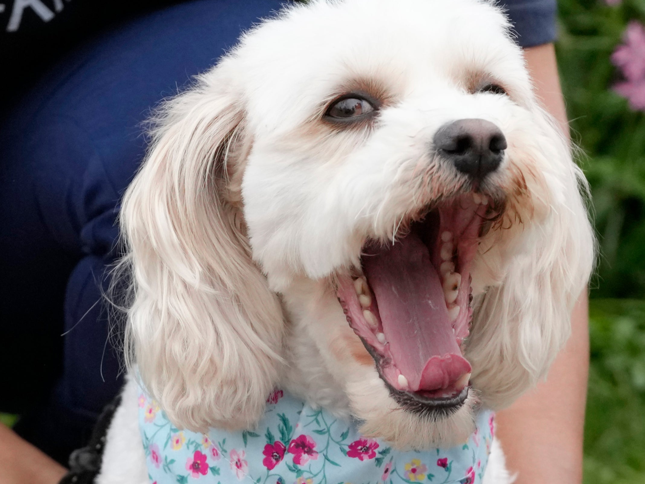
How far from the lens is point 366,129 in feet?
3.76

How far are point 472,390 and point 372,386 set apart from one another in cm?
15

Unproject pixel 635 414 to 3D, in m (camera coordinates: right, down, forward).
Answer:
(0.75, 0.42, 2.46)

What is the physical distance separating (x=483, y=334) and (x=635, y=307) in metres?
1.48

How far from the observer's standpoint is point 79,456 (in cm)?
141

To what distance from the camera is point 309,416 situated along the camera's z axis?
4.05 feet

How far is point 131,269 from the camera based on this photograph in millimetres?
1345

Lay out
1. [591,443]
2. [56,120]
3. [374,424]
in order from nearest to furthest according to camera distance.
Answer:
[374,424] → [56,120] → [591,443]

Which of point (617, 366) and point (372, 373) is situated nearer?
point (372, 373)

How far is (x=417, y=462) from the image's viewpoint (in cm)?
125

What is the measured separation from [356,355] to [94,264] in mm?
495

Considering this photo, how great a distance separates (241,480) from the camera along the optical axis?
1.24 m

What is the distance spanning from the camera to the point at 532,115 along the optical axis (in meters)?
1.27

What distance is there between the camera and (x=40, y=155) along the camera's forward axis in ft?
4.95

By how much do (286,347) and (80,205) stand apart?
1.35 feet

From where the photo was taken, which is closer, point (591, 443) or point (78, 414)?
point (78, 414)

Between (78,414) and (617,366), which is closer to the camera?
(78,414)

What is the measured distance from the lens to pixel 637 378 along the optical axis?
2480 millimetres

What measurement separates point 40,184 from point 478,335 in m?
0.68

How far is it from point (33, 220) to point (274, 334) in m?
0.52

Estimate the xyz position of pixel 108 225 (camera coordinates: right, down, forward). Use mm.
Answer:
(-303, -23, 1455)

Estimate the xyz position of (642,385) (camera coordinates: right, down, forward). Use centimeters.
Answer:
(78, 35, 248)

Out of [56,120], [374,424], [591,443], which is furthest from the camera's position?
[591,443]
